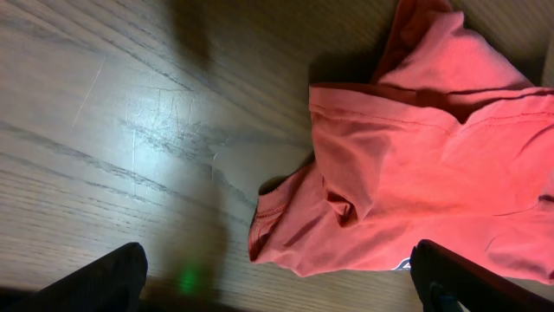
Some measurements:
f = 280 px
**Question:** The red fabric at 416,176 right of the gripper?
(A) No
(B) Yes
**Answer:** B

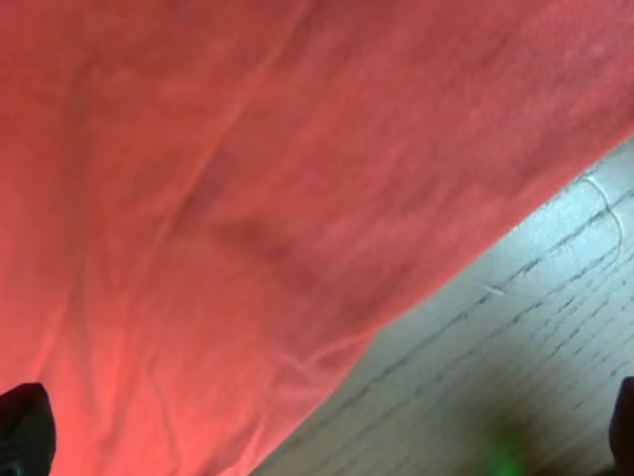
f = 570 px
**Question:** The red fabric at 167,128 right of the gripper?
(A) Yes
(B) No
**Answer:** B

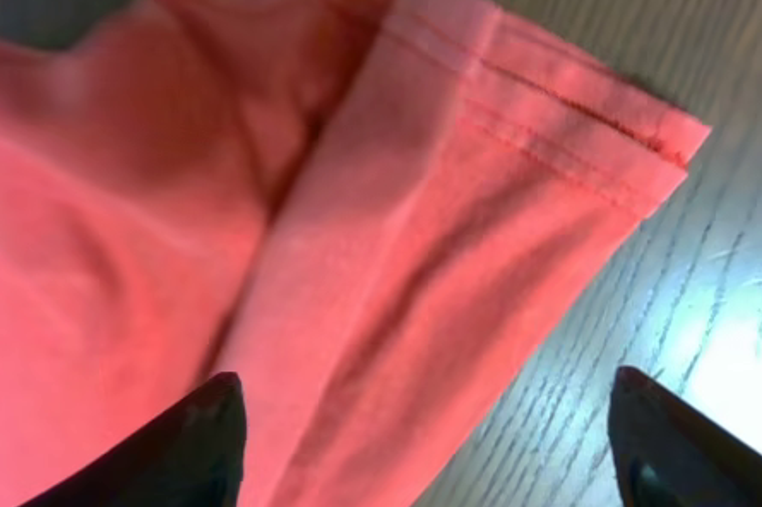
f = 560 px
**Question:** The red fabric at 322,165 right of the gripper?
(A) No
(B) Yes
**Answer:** A

